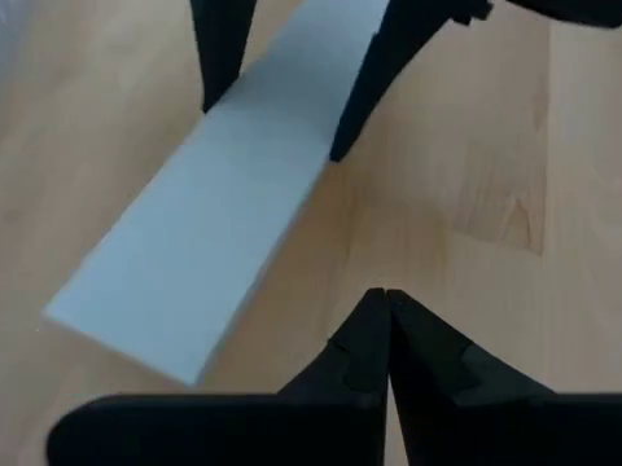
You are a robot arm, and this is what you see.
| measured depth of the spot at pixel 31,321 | 16.8cm |
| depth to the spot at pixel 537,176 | 20.5cm |
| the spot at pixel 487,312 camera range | 17.1cm |
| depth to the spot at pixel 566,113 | 22.7cm |
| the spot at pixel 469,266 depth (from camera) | 18.1cm |
